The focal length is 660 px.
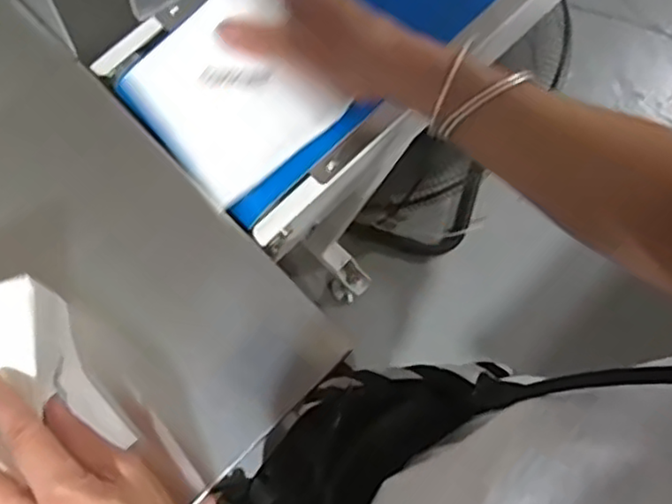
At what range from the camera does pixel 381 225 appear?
136.2cm

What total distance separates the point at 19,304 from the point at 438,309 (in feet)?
4.33

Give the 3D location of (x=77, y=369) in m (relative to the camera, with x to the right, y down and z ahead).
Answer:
(-0.173, 0.079, 0.422)

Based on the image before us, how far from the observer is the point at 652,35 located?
1.57m

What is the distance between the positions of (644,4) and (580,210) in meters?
1.36

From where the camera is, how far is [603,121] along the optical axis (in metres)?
0.41

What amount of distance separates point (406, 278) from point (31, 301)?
1.13 metres

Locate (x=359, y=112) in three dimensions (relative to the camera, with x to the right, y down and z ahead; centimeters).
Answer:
(1.4, -9.8, 47.5)

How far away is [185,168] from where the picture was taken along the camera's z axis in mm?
479

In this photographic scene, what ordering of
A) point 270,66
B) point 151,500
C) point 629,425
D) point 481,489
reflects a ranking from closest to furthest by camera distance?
point 629,425
point 481,489
point 151,500
point 270,66

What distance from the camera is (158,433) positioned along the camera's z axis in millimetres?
526

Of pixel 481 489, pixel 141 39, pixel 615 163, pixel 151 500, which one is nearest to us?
pixel 481 489

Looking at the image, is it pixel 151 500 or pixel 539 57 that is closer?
pixel 151 500

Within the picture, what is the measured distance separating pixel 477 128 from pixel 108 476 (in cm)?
29.6

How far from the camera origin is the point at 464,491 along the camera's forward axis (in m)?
0.28

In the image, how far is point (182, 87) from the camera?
0.46 metres

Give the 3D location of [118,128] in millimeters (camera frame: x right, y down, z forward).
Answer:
(-177, -101, 516)

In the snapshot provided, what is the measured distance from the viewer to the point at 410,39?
417 mm

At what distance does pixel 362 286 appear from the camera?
1.30m

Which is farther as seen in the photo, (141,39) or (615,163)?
(141,39)

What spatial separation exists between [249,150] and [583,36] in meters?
1.28

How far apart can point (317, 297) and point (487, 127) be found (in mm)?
971

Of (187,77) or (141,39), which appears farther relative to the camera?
(141,39)
